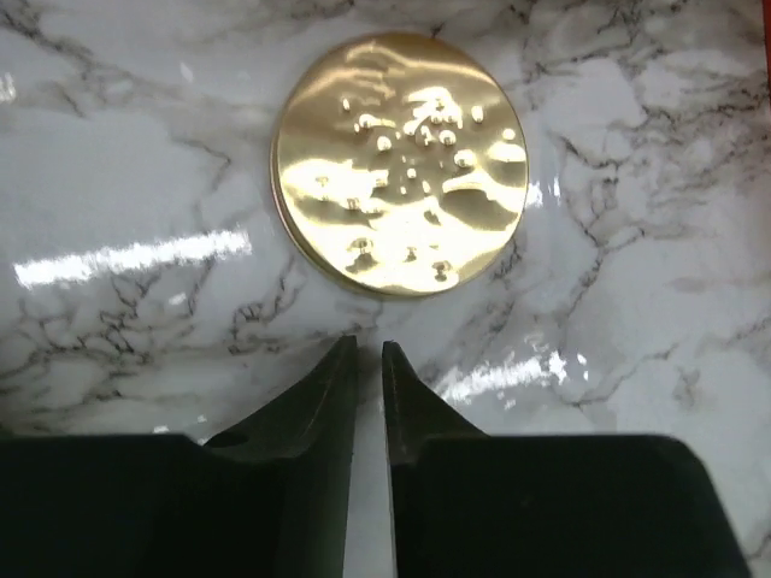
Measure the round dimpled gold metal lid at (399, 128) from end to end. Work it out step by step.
Actual size ≈ 8.3 cm
Edge pixels: (399, 33), (399, 295)
Size in pixels = 295 − 33 = 262 px
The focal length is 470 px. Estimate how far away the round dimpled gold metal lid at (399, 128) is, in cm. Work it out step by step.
Distance = focal length × actual size / size in pixels = 470 × 8.3 / 262 = 14.9 cm
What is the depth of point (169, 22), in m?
0.140
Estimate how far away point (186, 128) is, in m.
0.141
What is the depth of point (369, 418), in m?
0.156
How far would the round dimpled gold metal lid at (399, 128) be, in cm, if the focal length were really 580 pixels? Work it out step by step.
Distance = focal length × actual size / size in pixels = 580 × 8.3 / 262 = 18.4 cm
